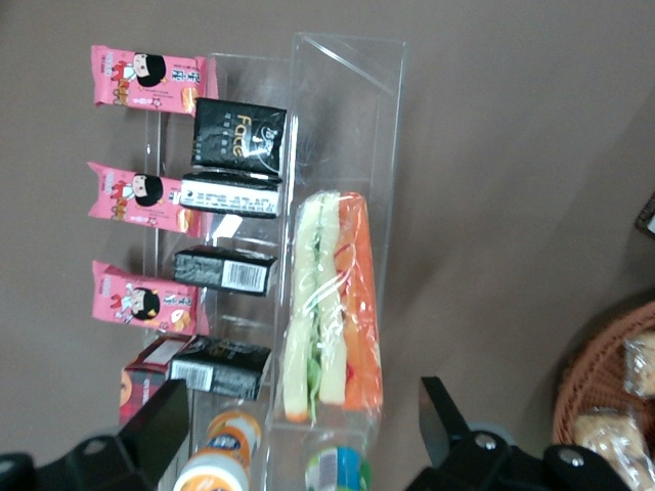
(1) Looking at this photo, is the point at (x=575, y=353) or the point at (x=211, y=141) farther from where the picture was taken?
Solution: The point at (x=575, y=353) is more distant.
(2) Looking at this photo, is the point at (x=346, y=150) or the point at (x=174, y=410) farther from where the picture was taken?
Solution: The point at (x=346, y=150) is more distant.
(3) Camera distance of the point at (x=451, y=298)? Round it.
Solution: Maybe 17 in.
(4) How far apart, point to point, are the point at (x=66, y=77) and the point at (x=211, y=141)? Round it.
Solution: About 10 in apart.
(5) What's the distance from my viewpoint to the point at (x=464, y=137)? Round it.
Solution: It's 16 in away.
(6) Quick one: depth of the point at (x=66, y=77)? Round it.
Solution: About 17 in from the camera.
